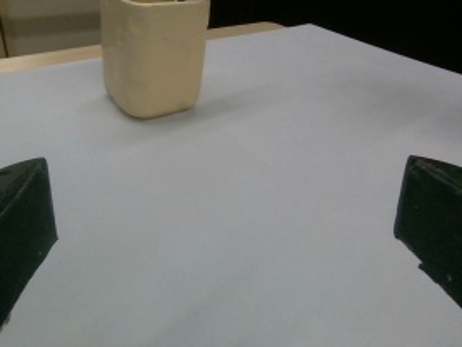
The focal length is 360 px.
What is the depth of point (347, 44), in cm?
62.2
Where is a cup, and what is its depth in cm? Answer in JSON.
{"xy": [152, 25], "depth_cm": 29.3}
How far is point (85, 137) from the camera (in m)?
0.317
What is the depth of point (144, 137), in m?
0.325
